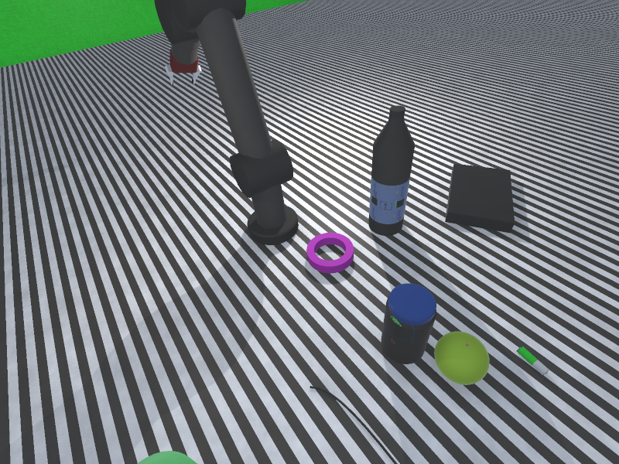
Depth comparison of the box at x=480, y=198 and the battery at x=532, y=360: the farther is the box.
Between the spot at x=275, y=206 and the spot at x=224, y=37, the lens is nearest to the spot at x=224, y=37.
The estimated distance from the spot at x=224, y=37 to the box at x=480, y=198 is 71.2 cm.
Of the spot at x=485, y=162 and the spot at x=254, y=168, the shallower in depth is the spot at x=254, y=168.
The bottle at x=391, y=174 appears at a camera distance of 70.6 cm.
